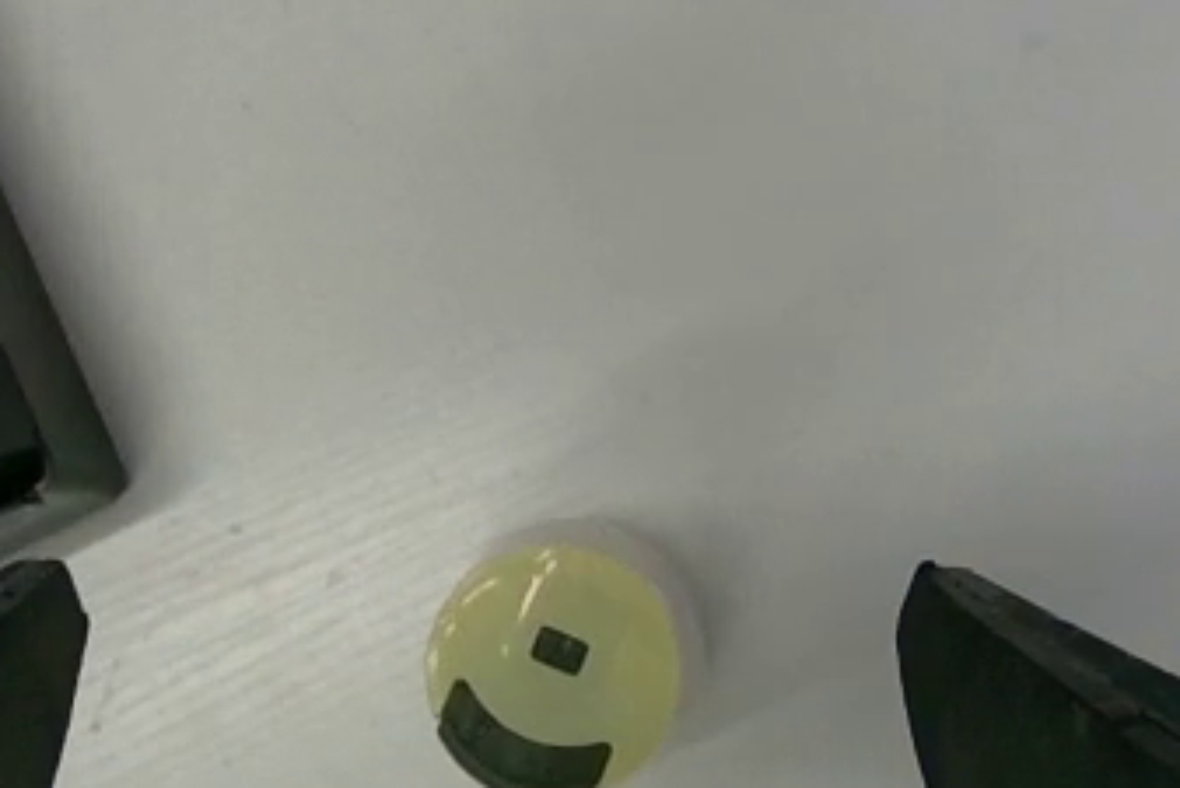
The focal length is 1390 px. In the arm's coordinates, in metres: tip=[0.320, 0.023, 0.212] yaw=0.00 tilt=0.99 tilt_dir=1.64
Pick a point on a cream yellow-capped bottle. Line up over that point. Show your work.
Cream yellow-capped bottle: pixel (568, 642)
Going straight down, the gripper lands at: (552, 590)
Error right in the picture ≈ 0.002 m
Error up in the picture ≈ -0.009 m
Picture right, in the arm's axes = (cos(yaw), sin(yaw)) = (cos(0.00), sin(0.00)) = (1.000, 0.000)
Picture up, in the arm's axes = (-sin(yaw), cos(yaw)) = (0.000, 1.000)
Move = error right * picture right + error up * picture up = 0.002 * (1.000, 0.000) + (-0.009) * (0.000, 1.000) = (0.002, -0.009) m
Goal = tip + move = (0.320, 0.023) + (0.002, -0.009) = (0.322, 0.014) m
Length of the move = sqrt(0.002^2 + (-0.009)^2) = 0.009 m
Already lined up (within 0.02 m)? 0.009 < 0.02, so yes
